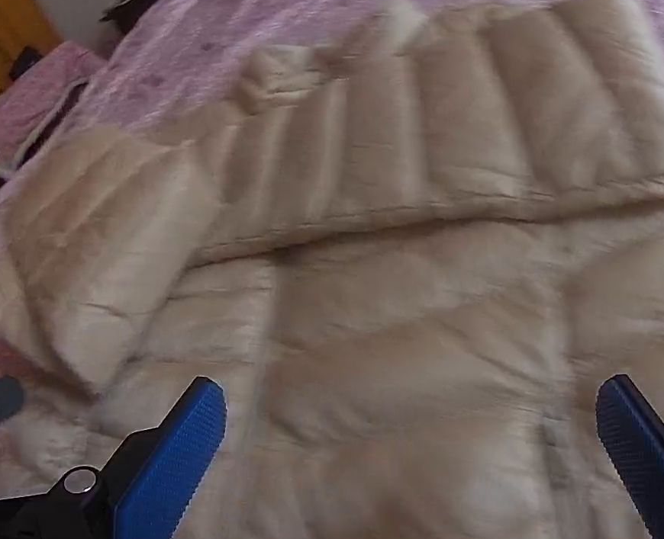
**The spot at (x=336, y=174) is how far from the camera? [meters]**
0.246 m

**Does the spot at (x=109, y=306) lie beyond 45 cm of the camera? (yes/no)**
no

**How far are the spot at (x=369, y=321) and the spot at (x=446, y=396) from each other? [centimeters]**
4.9 cm

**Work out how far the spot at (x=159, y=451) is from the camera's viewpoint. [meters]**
0.084 m

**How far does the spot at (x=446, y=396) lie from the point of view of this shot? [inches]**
6.5 in

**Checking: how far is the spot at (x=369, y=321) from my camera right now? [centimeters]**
19.9 cm

